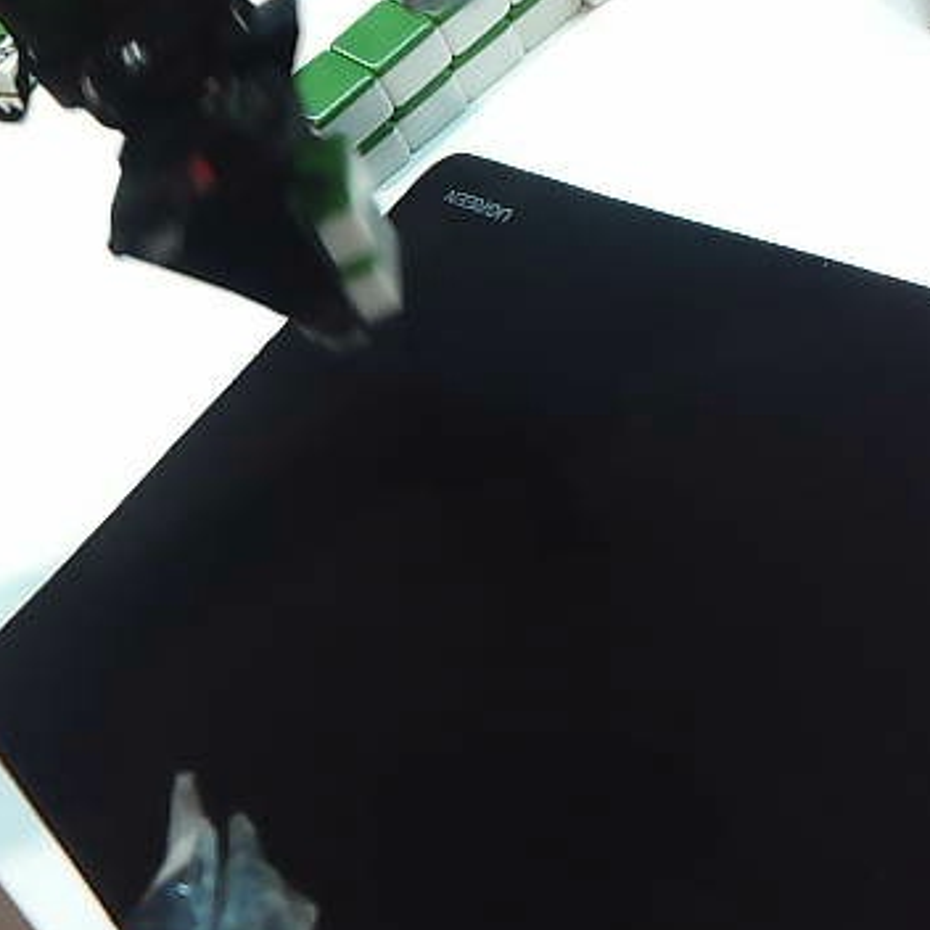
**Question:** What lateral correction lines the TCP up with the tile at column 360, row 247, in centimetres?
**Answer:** 1.3 cm right

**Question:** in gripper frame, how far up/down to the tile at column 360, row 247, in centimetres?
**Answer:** 7.1 cm down

